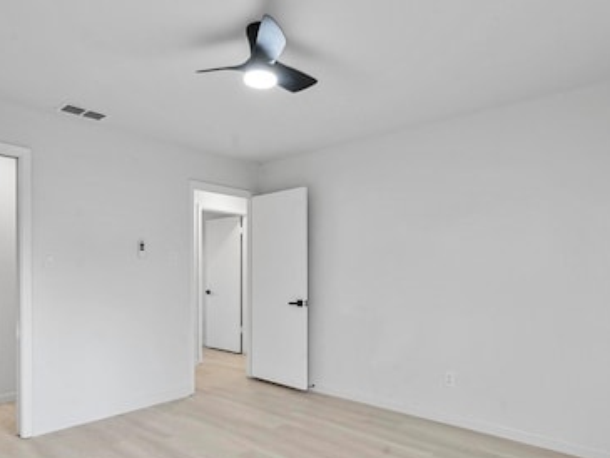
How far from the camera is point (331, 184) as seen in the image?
4.66 m

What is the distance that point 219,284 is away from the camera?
23.1 ft

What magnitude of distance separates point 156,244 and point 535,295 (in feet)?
10.8

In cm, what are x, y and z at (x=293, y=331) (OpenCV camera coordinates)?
(-13, 113, 468)

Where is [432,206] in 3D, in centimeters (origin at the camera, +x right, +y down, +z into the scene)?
(109, -17, 392)

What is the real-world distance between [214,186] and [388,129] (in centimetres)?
190

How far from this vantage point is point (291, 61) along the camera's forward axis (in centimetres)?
284

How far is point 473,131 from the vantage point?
12.2 ft

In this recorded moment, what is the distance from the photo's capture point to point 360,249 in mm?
4358

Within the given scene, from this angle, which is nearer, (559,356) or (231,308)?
(559,356)

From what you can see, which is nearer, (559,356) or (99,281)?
(559,356)

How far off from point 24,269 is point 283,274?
8.08ft

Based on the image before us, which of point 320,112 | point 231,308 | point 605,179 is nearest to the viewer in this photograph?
point 605,179

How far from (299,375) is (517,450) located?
2167 millimetres

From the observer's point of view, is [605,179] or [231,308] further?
[231,308]

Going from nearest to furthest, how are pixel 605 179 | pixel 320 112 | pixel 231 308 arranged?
pixel 605 179 < pixel 320 112 < pixel 231 308

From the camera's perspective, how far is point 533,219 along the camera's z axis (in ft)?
11.0

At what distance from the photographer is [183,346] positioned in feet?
14.2

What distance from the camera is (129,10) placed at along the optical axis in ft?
7.48

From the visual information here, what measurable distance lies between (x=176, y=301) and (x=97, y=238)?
100 centimetres

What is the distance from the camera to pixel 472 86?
3218 millimetres

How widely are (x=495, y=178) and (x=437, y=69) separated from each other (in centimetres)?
109

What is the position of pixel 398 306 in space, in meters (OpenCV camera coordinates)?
(0.85, 0.73, 4.03)
